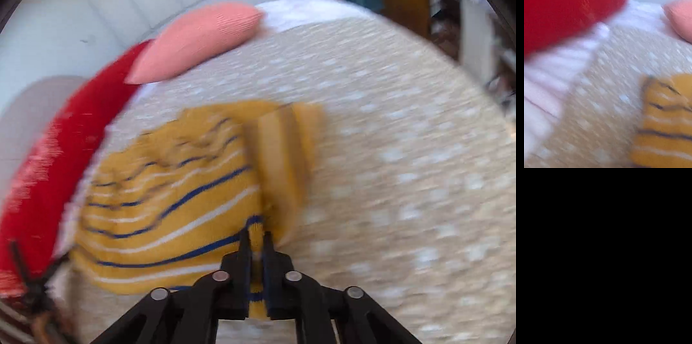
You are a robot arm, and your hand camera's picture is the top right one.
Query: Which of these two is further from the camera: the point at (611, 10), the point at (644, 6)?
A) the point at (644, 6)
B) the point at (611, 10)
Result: A)
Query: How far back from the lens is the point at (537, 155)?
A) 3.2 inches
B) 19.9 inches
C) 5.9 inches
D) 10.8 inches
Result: C)
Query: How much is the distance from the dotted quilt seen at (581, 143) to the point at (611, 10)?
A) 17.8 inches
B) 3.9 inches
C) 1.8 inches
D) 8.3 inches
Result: A)
